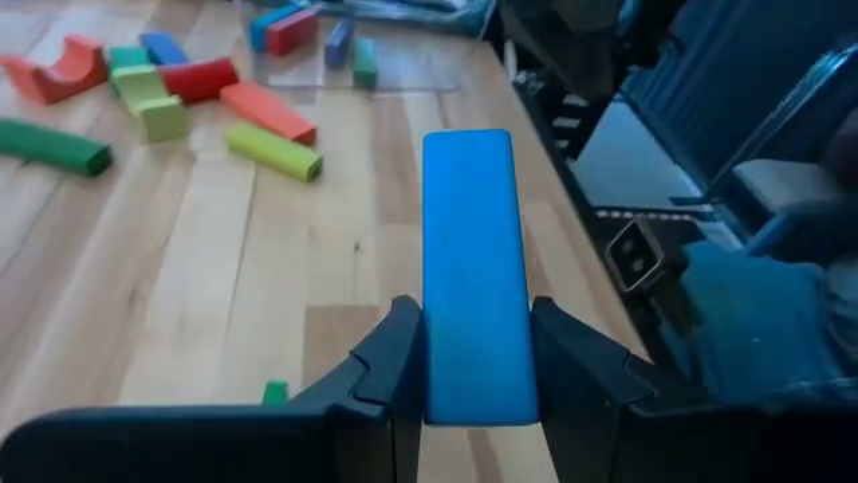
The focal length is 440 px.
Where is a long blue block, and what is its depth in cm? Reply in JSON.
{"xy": [480, 387], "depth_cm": 9.1}
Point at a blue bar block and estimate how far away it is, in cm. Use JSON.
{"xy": [338, 42], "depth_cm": 45.7}
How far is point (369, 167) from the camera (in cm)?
37.2
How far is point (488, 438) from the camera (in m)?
0.240
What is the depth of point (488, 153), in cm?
11.6
